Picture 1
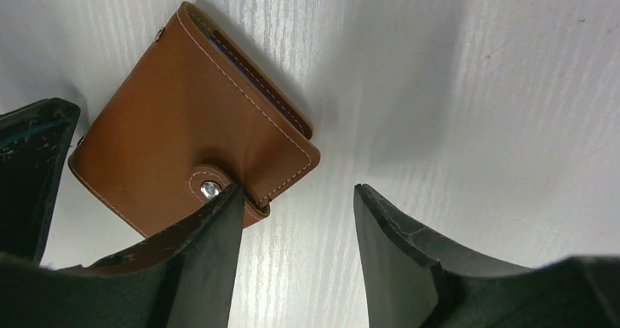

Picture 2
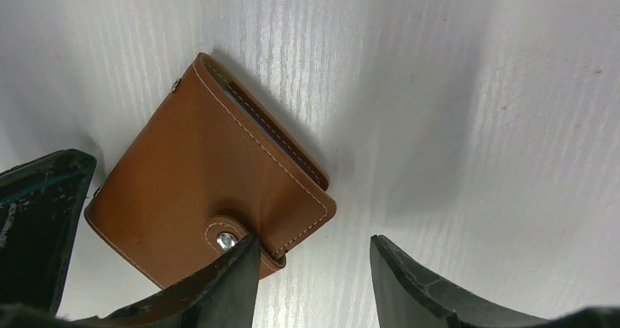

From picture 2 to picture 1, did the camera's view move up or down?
down
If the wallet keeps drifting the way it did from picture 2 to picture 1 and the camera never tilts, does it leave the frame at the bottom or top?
top
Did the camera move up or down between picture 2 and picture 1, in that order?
down
